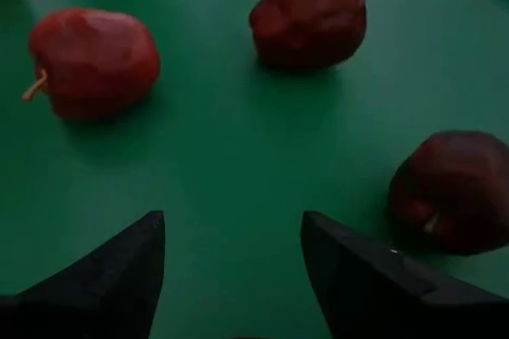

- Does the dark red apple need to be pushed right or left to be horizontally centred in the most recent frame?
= left
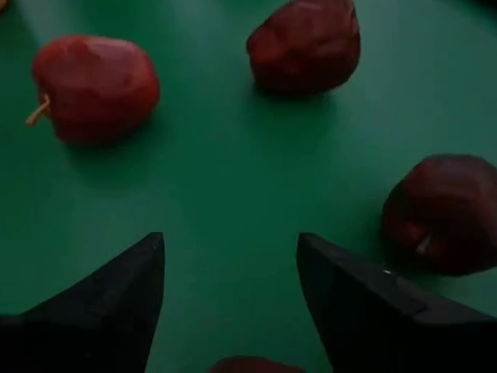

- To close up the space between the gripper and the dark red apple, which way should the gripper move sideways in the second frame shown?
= right
